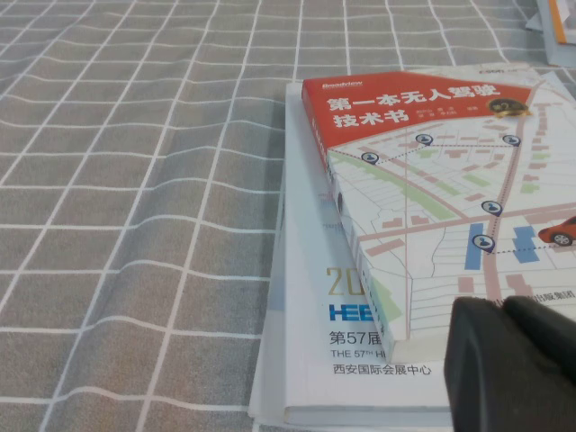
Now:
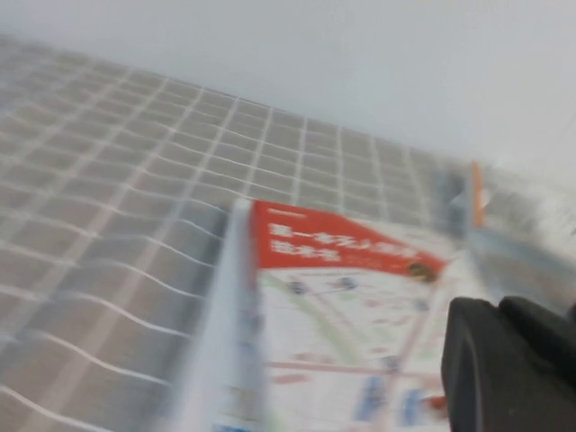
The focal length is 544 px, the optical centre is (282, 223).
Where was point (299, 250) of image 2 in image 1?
[363, 119]
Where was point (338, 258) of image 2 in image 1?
[407, 117]
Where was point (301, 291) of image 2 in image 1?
[375, 159]
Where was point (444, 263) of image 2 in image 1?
[528, 91]
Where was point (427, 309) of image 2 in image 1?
[518, 144]
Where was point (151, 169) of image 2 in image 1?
[194, 77]
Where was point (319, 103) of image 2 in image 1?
out of view
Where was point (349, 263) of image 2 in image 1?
[421, 118]
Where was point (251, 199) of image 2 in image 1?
[302, 81]
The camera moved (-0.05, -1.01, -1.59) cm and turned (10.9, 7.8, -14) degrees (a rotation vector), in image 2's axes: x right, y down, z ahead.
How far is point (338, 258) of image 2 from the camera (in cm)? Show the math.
In image 1: (407, 117)
Lens distortion: small
With the camera's turn undone = (407, 117) rotated by (-10.9, -7.8, 14) degrees = (339, 245)
Parallax in y = 245 - 258 = -13 px
Pixels from centre = 245 - 223 = 22 px
Depth = (focal length × move down - pixels from centre × move ahead) / parallax = (544 × (-1.01) - 22 × (-1.59)) / (-13) = (-549.44 - (-34.98)) / (-13) = -514.46 / (-13) = 39.6 cm
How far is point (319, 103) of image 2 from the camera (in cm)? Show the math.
In image 1: out of view, so can't triangulate
Estimated depth ≈ 75.1 cm
